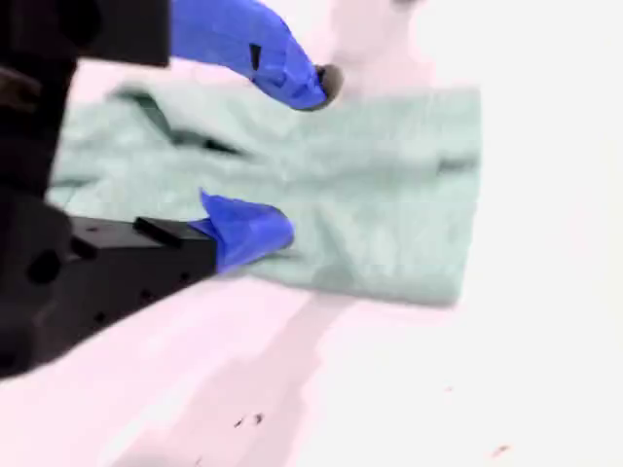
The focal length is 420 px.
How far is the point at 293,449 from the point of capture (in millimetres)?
146

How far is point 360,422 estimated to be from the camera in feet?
0.49

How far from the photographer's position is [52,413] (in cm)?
16.5

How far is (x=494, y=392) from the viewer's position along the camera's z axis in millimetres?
150

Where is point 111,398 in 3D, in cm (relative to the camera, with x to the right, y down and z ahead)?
(-8.5, 7.4, 16.5)

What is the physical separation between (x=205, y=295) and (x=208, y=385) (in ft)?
0.14

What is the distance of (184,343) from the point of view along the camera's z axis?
0.570ft

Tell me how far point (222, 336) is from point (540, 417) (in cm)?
12.0

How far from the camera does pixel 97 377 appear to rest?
0.562 feet

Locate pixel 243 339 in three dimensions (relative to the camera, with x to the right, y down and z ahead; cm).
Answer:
(-3.6, 5.1, 17.1)

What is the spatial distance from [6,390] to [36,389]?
1.3cm

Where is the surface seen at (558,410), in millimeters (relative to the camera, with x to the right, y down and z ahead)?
(75, 68, 144)

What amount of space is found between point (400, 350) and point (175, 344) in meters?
0.09

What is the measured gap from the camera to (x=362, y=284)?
0.17 metres

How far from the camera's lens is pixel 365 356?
0.16 metres

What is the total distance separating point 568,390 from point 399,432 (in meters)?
0.06

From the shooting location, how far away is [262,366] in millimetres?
164

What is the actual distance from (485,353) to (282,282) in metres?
0.09
